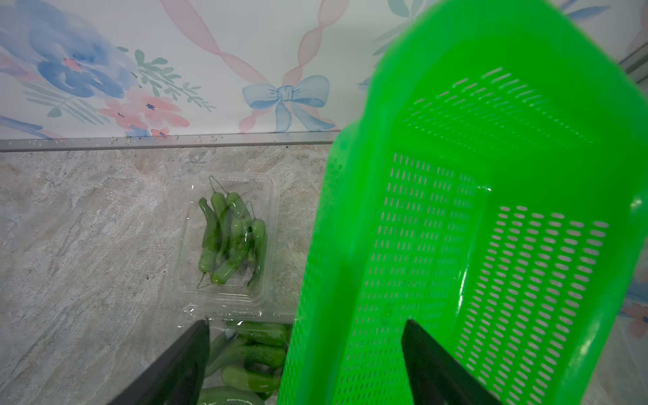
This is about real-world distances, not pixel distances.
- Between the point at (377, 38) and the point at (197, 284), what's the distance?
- Roughly 42.3 cm.
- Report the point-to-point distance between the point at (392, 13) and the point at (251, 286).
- Approximately 39.3 cm.
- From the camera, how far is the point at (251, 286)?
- About 35.0 cm from the camera.
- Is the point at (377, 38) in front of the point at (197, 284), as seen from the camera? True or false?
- True.
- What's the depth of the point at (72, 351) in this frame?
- Roughly 32.8 cm.
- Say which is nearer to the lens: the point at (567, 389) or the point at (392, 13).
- Closer: the point at (567, 389)
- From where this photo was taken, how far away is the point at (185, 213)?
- Depth: 39.8 cm.
